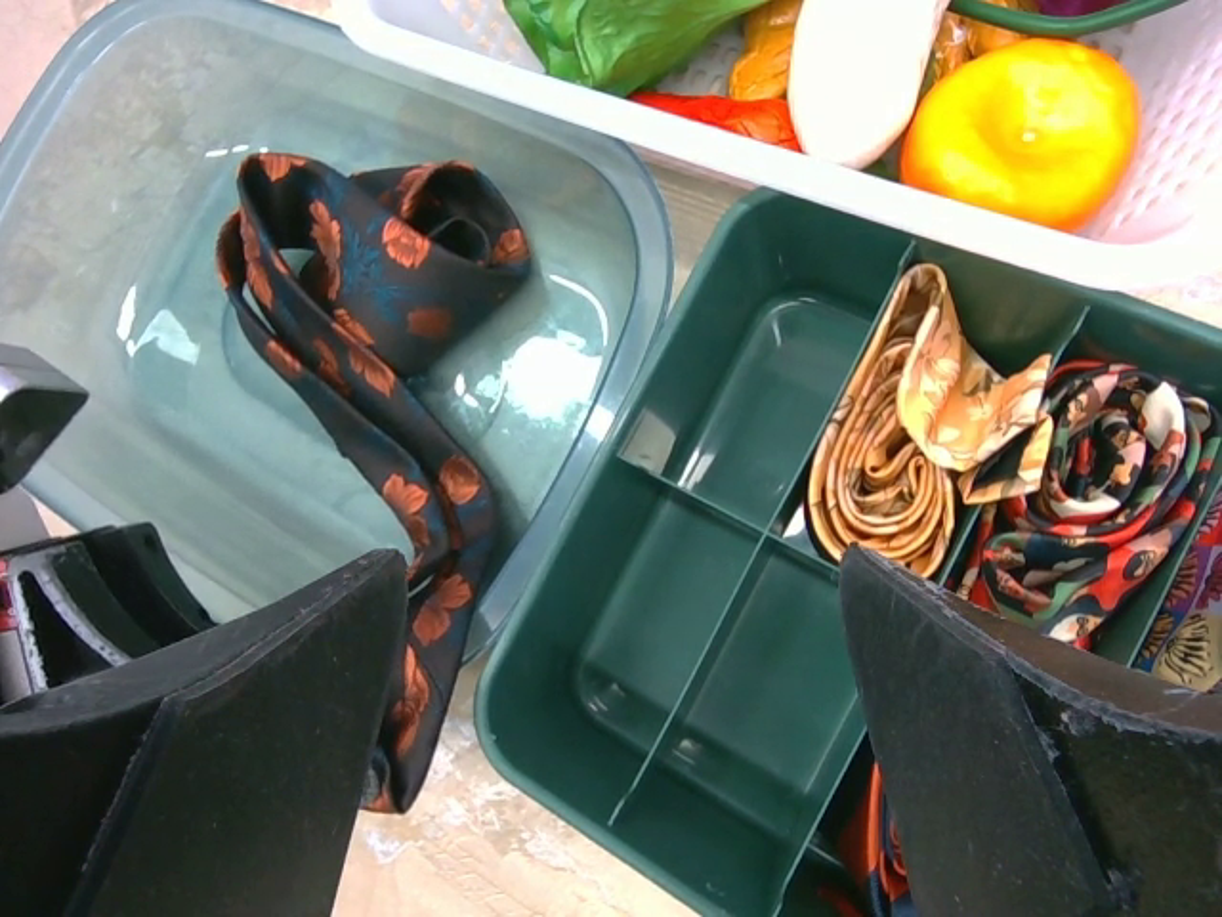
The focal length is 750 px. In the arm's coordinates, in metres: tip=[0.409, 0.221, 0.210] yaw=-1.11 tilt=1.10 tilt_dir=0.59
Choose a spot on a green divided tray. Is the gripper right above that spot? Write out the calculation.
Green divided tray: at (655, 640)
Spot straight below the gripper: (730, 598)
Gap right in the picture ≈ -0.033 m
Gap up in the picture ≈ -0.018 m
Picture right, in the arm's axes = (cos(yaw), sin(yaw)) = (cos(-1.11), sin(-1.11)) = (0.445, -0.896)
Picture up, in the arm's axes = (-sin(yaw), cos(yaw)) = (0.896, 0.445)
Move = gap right · picture right + gap up · picture up = -0.033 · (0.445, -0.896) + (-0.018) · (0.896, 0.445) = (-0.031, 0.022) m
Target = tip + move = (0.409, 0.221) + (-0.031, 0.022) = (0.378, 0.243) m
Distance to move = √((-0.031)² + 0.022²) = 0.038 m
Lined up (within 0.02 m)? 0.038 ≥ 0.02, so no
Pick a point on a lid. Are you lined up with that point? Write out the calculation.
Lid: at (188, 440)
Spot straight below the gripper: (730, 598)
Gap right in the picture ≈ -0.300 m
Gap up in the picture ≈ 0.090 m
Picture right, in the arm's axes = (cos(yaw), sin(yaw)) = (cos(-1.11), sin(-1.11)) = (0.445, -0.896)
Picture up, in the arm's axes = (-sin(yaw), cos(yaw)) = (0.896, 0.445)
Move = gap right · picture right + gap up · picture up = -0.300 · (0.445, -0.896) + 0.090 · (0.896, 0.445) = (-0.053, 0.309) m
Target = tip + move = (0.409, 0.221) + (-0.053, 0.309) = (0.356, 0.530) m
Distance to move = √((-0.053)² + 0.309²) = 0.314 m
Lined up (within 0.02 m)? 0.314 ≥ 0.02, so no
